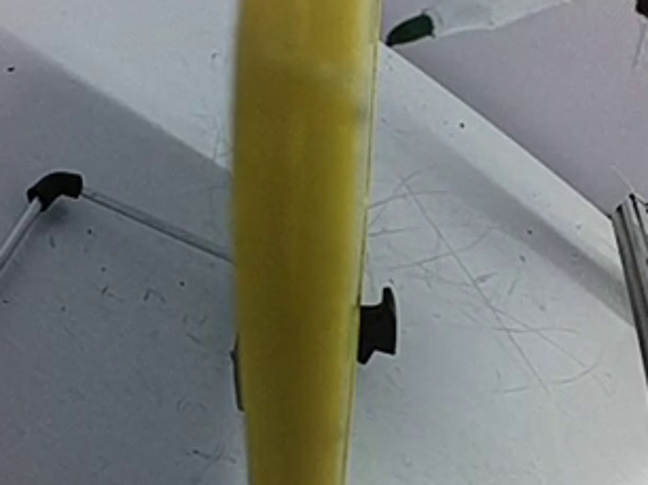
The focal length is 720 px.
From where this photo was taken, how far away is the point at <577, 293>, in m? about 0.546 meters
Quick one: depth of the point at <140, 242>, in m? about 0.312 meters
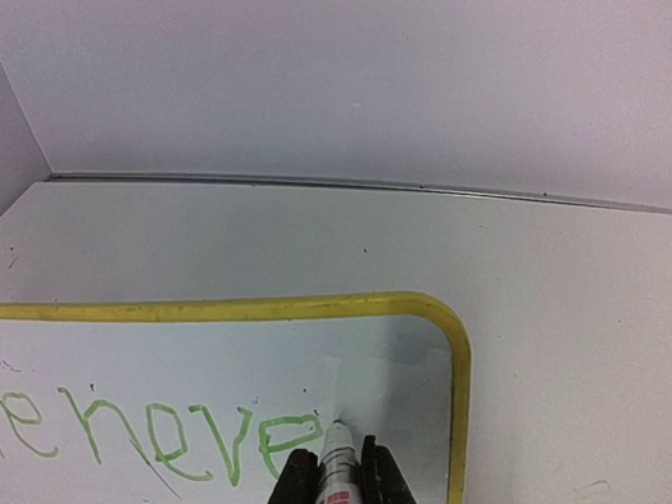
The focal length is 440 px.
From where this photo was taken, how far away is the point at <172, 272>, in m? about 0.458 meters
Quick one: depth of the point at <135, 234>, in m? about 0.518 meters
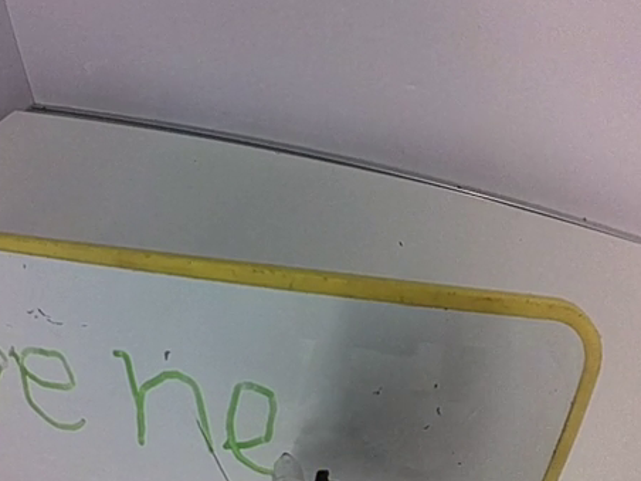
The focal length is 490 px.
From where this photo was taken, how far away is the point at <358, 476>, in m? about 0.157 meters
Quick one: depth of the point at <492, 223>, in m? about 0.476 meters
